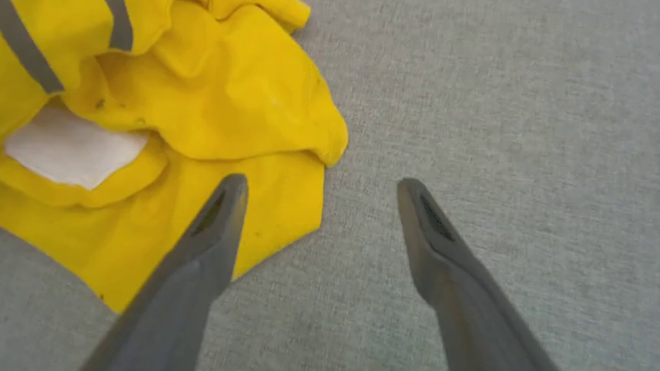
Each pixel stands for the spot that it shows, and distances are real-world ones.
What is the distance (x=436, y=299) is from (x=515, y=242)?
0.257 ft

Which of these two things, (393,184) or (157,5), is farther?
(393,184)

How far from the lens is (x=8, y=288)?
146 millimetres

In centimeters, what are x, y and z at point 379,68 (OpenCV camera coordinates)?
(2.4, -5.6, 17.7)

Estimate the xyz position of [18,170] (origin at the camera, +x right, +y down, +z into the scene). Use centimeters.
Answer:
(-11.7, -0.5, 13.5)

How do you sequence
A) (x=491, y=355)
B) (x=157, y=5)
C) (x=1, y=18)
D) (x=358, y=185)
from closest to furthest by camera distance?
(x=491, y=355)
(x=1, y=18)
(x=157, y=5)
(x=358, y=185)

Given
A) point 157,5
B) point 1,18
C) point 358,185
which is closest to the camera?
point 1,18

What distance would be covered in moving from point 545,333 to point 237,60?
15.0cm

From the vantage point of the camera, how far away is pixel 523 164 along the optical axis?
0.159 m

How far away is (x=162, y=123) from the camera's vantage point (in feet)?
0.467

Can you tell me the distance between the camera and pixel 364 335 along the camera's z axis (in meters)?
0.139

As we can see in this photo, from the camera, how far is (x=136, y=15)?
0.123 meters

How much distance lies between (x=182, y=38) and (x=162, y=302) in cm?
11.5

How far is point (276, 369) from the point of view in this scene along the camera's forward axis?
0.136m

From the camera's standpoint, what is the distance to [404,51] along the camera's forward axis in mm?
181

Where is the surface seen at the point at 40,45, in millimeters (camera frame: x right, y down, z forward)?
(-82, -40, 99)

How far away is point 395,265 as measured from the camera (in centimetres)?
14.7

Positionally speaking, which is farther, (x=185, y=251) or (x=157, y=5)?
(x=157, y=5)

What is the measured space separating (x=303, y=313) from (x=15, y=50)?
0.123 m

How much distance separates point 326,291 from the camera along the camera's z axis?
144 millimetres

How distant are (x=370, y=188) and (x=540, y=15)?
5.14 inches

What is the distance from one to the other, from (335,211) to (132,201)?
0.271 feet
